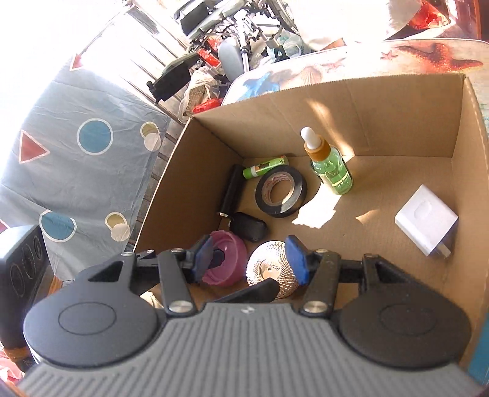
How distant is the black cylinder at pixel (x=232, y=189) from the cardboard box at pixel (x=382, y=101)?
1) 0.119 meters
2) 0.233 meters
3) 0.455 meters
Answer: 2) 0.233 meters
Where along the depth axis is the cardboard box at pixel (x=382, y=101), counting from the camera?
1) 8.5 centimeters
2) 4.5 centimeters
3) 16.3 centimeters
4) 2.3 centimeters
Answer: 3) 16.3 centimeters
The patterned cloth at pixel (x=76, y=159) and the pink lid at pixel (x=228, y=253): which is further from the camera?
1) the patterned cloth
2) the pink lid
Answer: 1) the patterned cloth
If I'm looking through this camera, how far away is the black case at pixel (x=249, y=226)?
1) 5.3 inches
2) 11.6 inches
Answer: 2) 11.6 inches
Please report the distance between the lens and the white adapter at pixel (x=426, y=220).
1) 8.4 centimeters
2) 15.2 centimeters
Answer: 2) 15.2 centimeters
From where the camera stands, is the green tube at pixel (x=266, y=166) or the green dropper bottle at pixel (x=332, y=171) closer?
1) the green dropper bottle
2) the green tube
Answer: 1) the green dropper bottle
